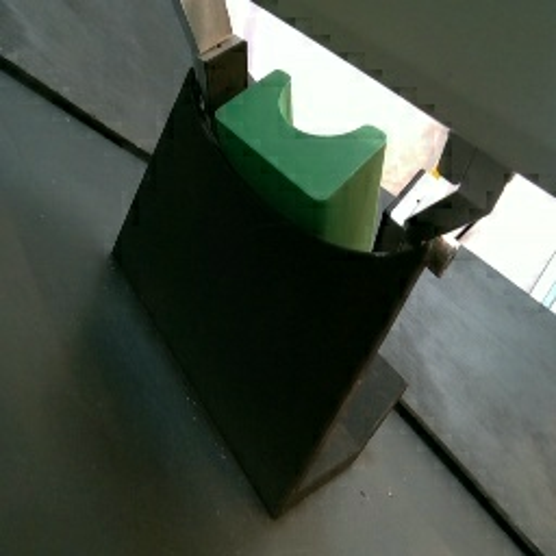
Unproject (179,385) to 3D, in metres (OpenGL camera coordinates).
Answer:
(-0.033, -0.028, -0.121)

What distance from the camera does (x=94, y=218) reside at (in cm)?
17.9

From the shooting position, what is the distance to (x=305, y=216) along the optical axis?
11.1cm

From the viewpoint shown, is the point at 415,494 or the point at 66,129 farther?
the point at 66,129

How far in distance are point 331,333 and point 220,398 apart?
44 mm

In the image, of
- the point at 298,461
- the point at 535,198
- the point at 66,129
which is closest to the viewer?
the point at 298,461

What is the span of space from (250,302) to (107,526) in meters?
0.064

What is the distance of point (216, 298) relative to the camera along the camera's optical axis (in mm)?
126

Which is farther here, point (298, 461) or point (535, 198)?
point (535, 198)

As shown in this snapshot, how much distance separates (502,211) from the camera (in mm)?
480

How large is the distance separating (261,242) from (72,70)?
0.299 meters

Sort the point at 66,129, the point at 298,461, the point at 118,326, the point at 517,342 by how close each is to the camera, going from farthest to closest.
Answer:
the point at 517,342 > the point at 66,129 > the point at 118,326 > the point at 298,461

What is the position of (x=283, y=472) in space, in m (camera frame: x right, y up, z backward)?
(0.004, -0.044, -0.103)

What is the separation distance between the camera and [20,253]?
0.116 meters

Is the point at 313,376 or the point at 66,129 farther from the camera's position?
the point at 66,129

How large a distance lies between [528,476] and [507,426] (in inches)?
1.21

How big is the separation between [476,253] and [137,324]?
498 millimetres

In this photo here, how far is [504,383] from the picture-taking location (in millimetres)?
307

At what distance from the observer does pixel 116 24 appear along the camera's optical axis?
35.5 centimetres

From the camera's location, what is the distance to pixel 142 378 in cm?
11.1

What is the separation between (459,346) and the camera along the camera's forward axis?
0.328 meters

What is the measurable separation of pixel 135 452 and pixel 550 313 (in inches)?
16.75

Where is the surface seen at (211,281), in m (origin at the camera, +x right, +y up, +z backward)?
(-0.022, 0.000, -0.128)
